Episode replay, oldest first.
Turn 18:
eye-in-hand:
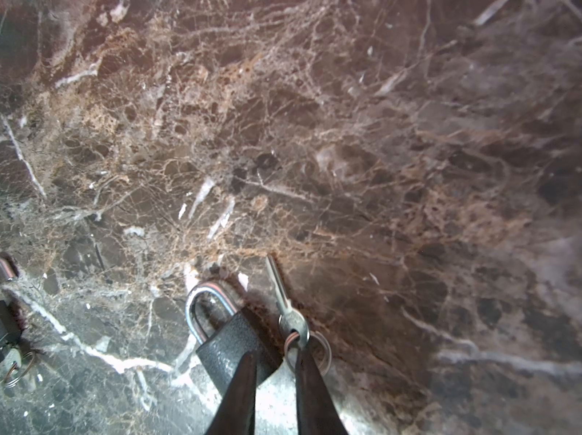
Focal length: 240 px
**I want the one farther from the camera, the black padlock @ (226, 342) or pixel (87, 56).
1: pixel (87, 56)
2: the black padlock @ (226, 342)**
1

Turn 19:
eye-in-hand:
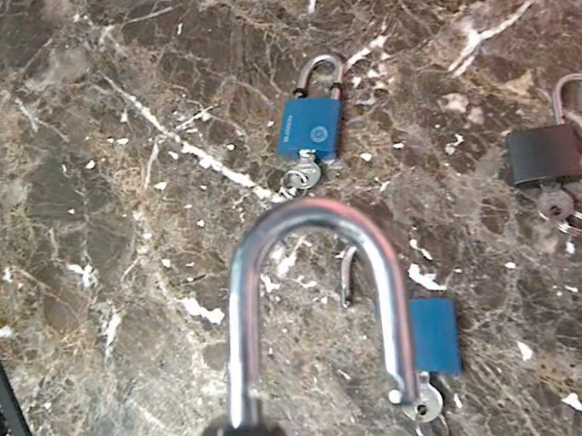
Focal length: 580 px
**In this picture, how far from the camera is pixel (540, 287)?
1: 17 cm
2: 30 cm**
2

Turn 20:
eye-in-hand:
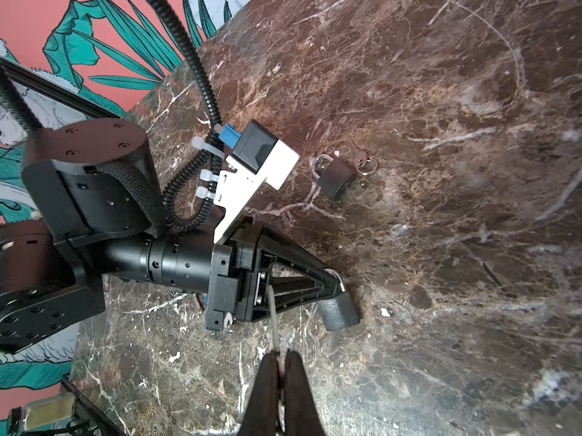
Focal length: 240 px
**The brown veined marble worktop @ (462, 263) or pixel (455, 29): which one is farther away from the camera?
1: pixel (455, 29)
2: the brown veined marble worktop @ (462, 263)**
1

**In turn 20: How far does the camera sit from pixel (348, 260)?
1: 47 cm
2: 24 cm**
2

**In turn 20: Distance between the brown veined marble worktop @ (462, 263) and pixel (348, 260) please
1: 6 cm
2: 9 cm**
2

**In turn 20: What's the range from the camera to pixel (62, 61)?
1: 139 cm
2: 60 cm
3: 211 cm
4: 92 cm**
2

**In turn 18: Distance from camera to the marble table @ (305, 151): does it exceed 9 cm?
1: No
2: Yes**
2

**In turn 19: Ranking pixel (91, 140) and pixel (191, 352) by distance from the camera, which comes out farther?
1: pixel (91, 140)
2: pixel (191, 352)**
1

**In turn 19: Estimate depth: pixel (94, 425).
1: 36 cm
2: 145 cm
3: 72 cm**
1

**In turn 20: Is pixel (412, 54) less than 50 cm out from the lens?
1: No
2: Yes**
2

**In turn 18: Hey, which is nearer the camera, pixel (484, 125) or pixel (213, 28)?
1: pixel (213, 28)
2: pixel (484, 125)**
2

